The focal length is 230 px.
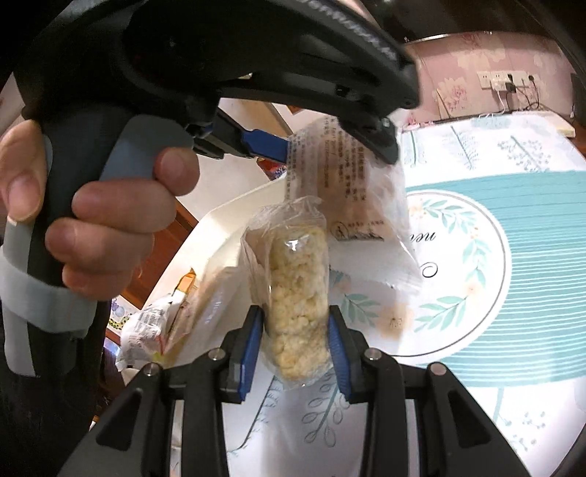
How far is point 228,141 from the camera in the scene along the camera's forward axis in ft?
0.420

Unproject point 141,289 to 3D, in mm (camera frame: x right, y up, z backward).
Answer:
(-1288, -310, -1571)

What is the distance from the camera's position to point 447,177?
230 mm

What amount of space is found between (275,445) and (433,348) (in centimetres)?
15.4

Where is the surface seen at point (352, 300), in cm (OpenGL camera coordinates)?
(5.7, -4.6, -20.9)

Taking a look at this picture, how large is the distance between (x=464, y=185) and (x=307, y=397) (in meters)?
0.285

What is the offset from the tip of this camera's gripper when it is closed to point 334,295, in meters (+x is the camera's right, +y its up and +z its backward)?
(0.041, -0.008, -0.096)

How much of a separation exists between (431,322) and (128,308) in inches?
73.93

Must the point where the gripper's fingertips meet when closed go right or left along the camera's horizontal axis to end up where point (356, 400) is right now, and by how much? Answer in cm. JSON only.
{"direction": "right", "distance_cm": 2.1}

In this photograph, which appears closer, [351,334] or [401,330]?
[351,334]

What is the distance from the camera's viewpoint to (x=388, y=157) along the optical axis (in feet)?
0.331

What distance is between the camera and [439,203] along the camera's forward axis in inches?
8.46

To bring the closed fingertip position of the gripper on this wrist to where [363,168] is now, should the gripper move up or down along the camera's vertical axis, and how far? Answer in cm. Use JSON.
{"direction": "up", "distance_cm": 7.5}

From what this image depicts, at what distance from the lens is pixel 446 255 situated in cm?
17.3

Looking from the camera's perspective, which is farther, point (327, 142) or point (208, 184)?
point (208, 184)

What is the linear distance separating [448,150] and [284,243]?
32.4 cm

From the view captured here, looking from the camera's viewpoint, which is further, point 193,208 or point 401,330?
point 193,208

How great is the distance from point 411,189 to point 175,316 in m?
0.353

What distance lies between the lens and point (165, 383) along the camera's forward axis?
0.200 feet

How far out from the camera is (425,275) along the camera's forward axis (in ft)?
0.579

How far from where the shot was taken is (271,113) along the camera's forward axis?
8.276 ft

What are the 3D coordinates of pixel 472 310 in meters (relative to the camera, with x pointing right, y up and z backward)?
(0.138, -0.045, -0.128)

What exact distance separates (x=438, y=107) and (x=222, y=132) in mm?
1280

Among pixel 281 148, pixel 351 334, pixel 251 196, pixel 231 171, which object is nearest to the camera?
pixel 351 334

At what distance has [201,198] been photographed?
1.898m

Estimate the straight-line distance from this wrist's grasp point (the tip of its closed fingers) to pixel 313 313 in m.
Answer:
0.025

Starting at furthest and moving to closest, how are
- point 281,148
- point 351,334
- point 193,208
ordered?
1. point 193,208
2. point 281,148
3. point 351,334
